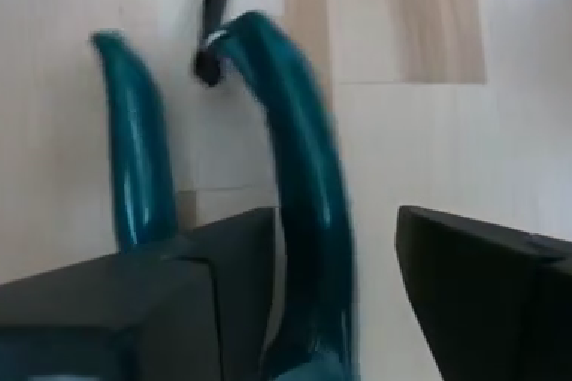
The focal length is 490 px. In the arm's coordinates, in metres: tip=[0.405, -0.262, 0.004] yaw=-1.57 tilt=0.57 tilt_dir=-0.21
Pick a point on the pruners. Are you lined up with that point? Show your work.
Pruners: pixel (299, 172)
Spot straight below the gripper: (339, 231)
Error right in the image ~ -0.009 m
Error up in the image ~ 0.014 m
Image right, in the arm's axes = (cos(yaw), sin(yaw)) = (cos(-1.57), sin(-1.57)) = (0.001, -1.000)
Image up, in the arm's axes = (-sin(yaw), cos(yaw)) = (1.000, 0.001)
Move = error right * image right + error up * image up = -0.009 * (0.001, -1.000) + 0.014 * (1.000, 0.001) = (0.014, 0.009) m
Target = tip + move = (0.405, -0.262) + (0.014, 0.009) = (0.419, -0.253) m
Distance to move = sqrt(0.014**2 + 0.009**2) = 0.017 m
Lined up (within 0.02 m)? 0.017 < 0.02, so yes
